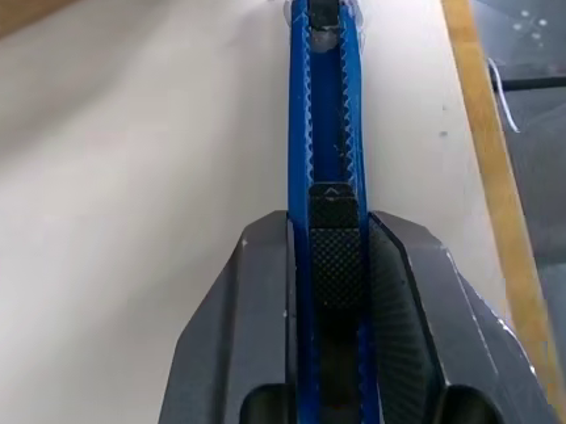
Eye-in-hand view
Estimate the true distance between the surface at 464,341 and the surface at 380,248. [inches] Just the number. 1.0
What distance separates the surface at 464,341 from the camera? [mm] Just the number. 63
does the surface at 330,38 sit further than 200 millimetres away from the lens nope
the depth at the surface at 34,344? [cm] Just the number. 10.0
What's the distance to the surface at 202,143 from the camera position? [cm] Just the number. 11.6
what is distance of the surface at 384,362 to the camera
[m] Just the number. 0.078
